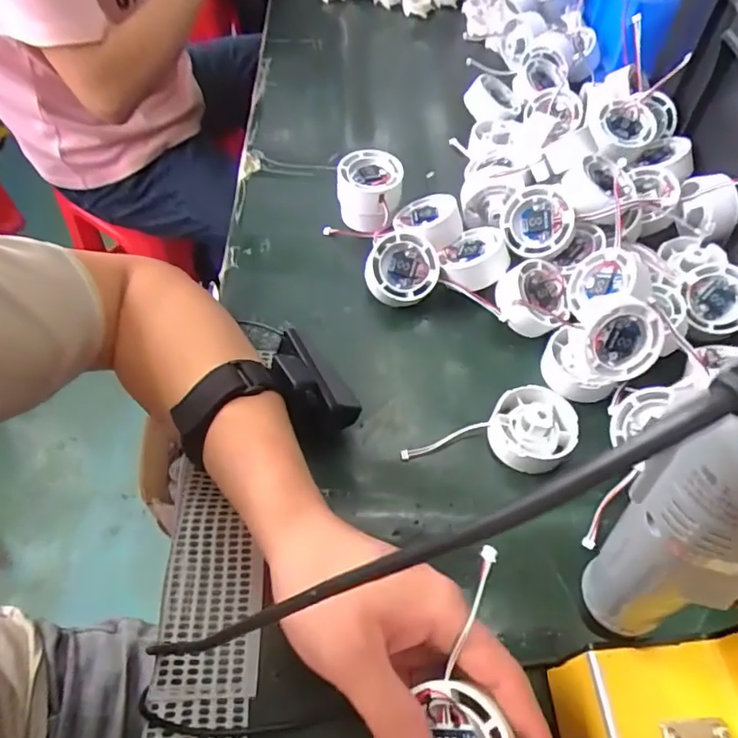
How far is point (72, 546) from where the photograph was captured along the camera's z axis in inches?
42.89

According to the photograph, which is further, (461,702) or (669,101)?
(669,101)

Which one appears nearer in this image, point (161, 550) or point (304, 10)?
point (304, 10)

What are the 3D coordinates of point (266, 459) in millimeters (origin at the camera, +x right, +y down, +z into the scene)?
(-52, 46, 290)

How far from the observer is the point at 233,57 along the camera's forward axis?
1.07 metres

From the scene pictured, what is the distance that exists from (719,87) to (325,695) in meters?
0.55

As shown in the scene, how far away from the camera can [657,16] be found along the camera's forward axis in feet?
1.79

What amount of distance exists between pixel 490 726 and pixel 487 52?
0.69 m

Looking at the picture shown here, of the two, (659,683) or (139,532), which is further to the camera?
(139,532)

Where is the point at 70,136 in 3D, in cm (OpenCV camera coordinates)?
(-41.2, -32.2, 78.5)

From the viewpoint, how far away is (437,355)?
42.5 cm

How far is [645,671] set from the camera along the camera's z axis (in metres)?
0.24

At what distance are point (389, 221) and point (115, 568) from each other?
93.3 centimetres

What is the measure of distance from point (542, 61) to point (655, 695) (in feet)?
1.90

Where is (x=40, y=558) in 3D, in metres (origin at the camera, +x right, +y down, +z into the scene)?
(-0.620, 0.358, 1.073)

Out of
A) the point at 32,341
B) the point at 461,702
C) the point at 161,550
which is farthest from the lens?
the point at 161,550

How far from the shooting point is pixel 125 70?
25.40 inches

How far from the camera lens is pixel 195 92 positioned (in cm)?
87.6

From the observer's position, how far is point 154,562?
3.597 feet

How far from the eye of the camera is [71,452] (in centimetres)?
119.0

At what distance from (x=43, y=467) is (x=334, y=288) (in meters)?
1.00

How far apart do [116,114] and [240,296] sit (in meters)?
0.38

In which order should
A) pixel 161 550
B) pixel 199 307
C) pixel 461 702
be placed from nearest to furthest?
pixel 461 702 < pixel 199 307 < pixel 161 550
